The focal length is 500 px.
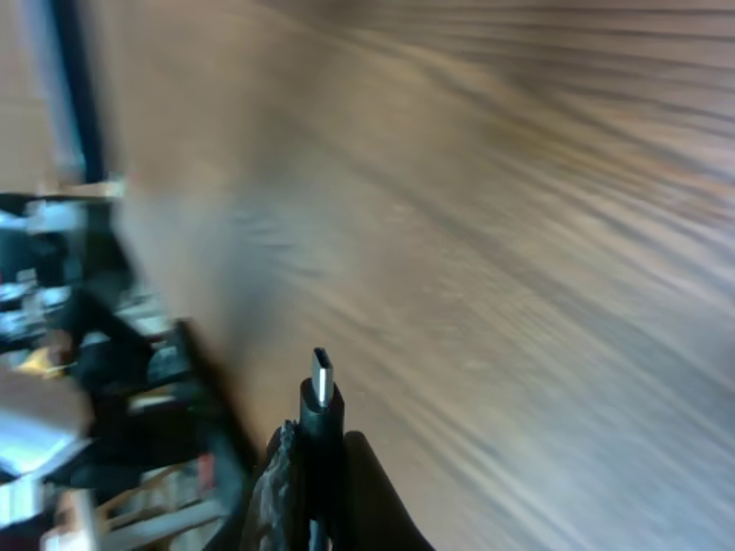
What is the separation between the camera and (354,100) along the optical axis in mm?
322

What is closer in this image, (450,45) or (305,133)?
(450,45)

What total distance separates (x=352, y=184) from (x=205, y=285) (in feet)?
0.91

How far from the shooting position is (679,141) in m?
0.18

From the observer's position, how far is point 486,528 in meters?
0.26

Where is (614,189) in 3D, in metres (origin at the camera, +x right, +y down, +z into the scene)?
(0.097, -0.034, 0.201)

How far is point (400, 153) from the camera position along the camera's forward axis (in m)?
0.29

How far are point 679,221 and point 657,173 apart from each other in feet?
0.06

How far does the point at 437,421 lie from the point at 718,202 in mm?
170

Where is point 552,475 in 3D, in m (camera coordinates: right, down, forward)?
(0.082, 0.090, 0.228)

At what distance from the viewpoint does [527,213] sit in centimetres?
23.1

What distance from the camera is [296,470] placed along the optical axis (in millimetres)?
74

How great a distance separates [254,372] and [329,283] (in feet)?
0.50

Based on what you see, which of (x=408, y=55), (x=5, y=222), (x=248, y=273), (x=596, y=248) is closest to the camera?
(x=596, y=248)

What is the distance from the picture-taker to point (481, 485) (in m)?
0.26

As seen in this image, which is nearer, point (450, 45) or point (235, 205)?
point (450, 45)

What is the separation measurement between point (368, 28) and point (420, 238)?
138 millimetres

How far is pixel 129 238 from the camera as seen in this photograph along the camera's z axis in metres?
0.80

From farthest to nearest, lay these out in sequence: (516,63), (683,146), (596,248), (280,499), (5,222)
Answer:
(5,222) → (516,63) → (596,248) → (683,146) → (280,499)

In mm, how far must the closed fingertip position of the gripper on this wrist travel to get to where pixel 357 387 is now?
243

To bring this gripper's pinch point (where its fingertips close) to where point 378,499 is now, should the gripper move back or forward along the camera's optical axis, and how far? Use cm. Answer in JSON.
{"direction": "back", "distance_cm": 2.8}

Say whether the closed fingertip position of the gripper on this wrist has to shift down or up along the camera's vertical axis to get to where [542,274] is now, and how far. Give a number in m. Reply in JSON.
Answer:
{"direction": "up", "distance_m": 0.035}

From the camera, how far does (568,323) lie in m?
0.22

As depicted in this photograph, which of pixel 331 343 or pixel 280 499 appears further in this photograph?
pixel 331 343

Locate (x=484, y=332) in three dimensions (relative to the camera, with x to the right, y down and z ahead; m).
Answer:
(0.058, 0.029, 0.252)

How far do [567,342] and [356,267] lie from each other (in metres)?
0.15

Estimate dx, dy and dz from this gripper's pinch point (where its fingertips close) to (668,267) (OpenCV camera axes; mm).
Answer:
(116, -37, 94)
